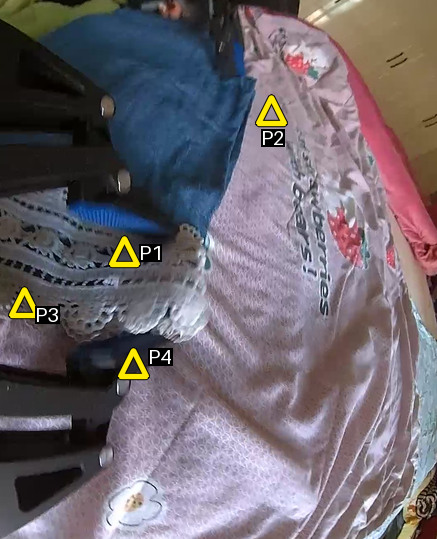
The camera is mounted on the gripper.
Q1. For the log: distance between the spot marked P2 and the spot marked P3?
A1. 14.1 inches

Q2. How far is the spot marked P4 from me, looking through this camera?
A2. 3.2 inches

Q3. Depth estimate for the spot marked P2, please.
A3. 11.9 inches

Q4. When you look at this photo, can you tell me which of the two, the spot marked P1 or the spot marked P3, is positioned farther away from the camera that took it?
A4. The spot marked P1

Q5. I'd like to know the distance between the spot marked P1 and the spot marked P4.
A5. 1.8 inches

